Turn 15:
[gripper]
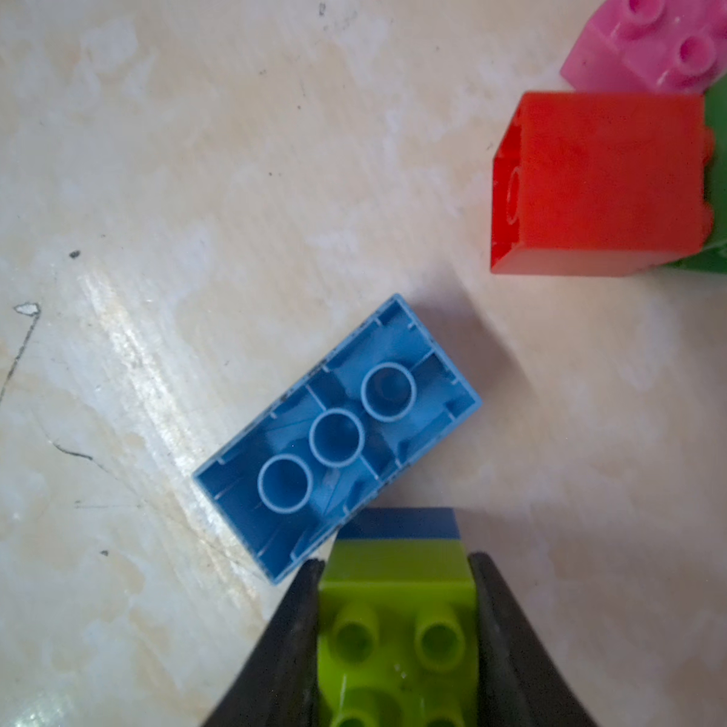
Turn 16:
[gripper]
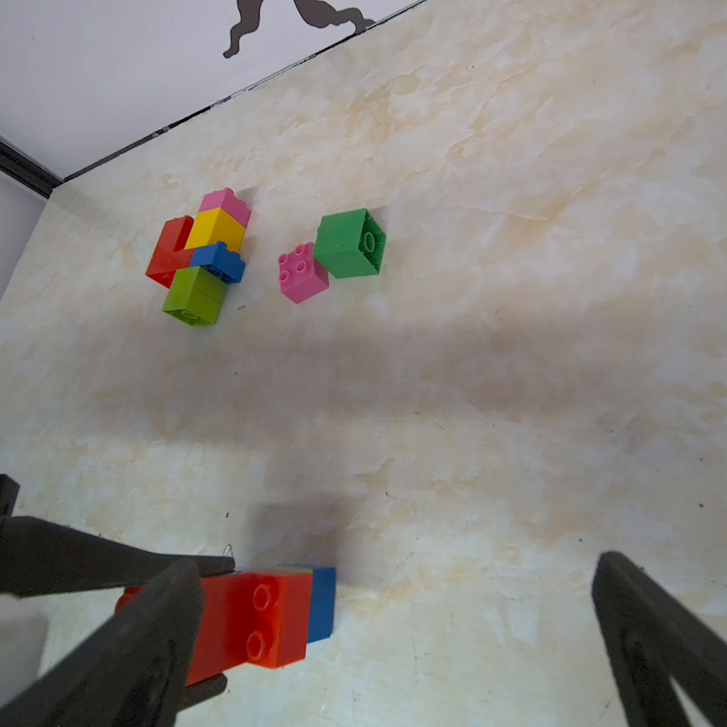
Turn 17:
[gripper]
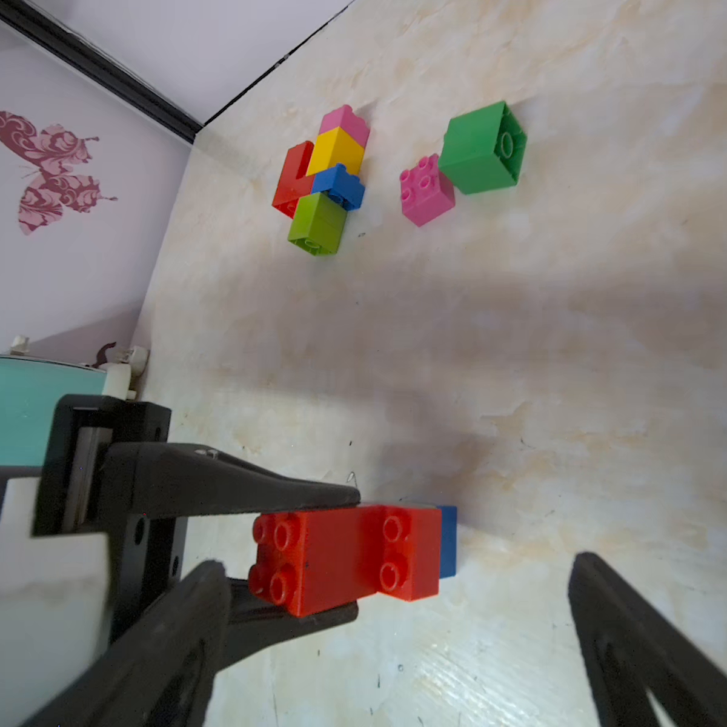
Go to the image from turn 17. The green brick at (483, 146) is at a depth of 0.234 m.
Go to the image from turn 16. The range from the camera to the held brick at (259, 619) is 0.177 m.
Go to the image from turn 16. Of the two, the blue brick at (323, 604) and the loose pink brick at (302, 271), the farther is the loose pink brick.
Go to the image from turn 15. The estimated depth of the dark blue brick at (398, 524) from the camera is 0.108 m.
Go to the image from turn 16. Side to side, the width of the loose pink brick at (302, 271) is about 0.034 m.
